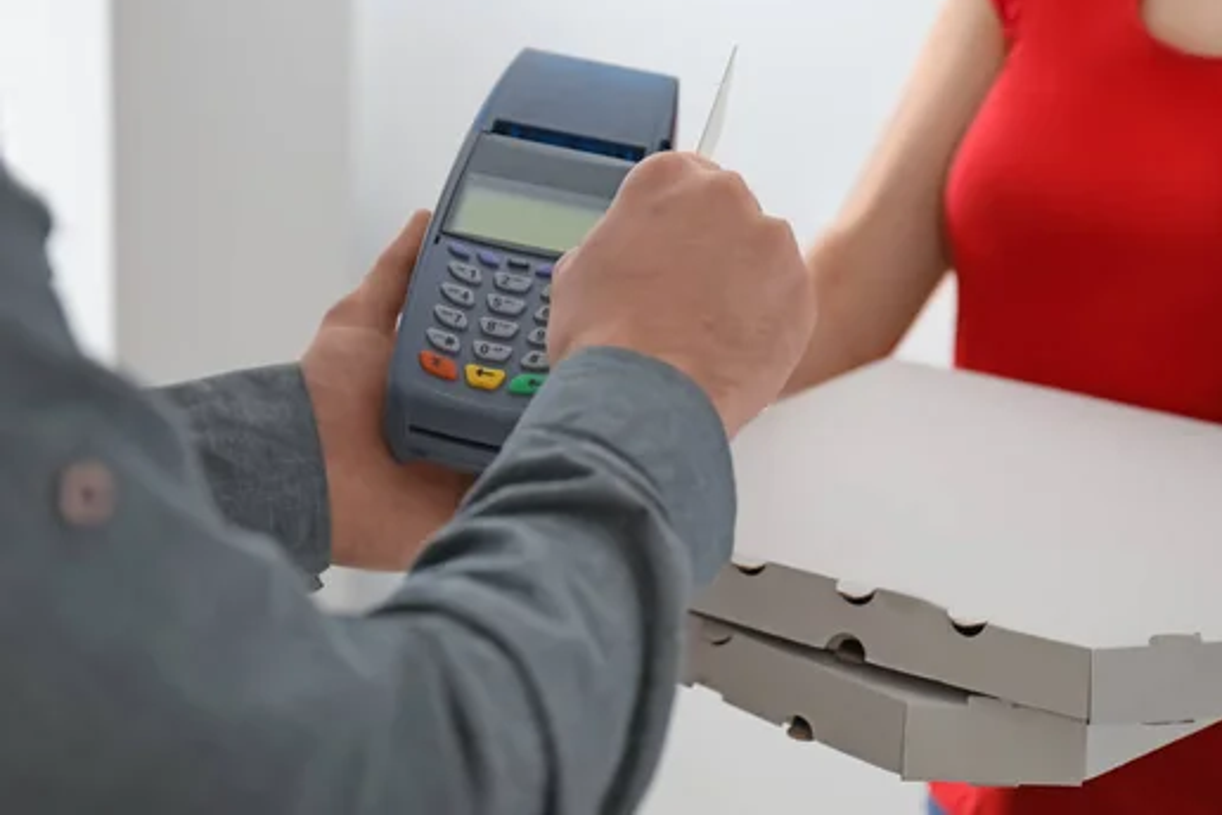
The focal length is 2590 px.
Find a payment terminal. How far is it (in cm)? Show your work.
Location: (512, 249)
Opposite edges: (413, 458), (597, 65)
Span in pixels = √((597 − 413)² + (458 − 65)²) = 434 px
Actual span ≈ 17.0 cm
Distance = focal length × actual span ÷ span in pixels = 2590 × 17.0 ÷ 434 = 101.5 cm
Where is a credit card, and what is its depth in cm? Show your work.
Location: (716, 112)
Opposite edges: (704, 157), (737, 46)
Span in pixels = √((737 − 704)² + (157 − 46)²) = 116 px
Actual span ≈ 4.6 cm
Distance = focal length × actual span ÷ span in pixels = 2590 × 4.6 ÷ 116 = 102.7 cm
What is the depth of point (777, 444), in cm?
111.9
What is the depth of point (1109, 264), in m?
1.316
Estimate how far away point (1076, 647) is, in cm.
90.4
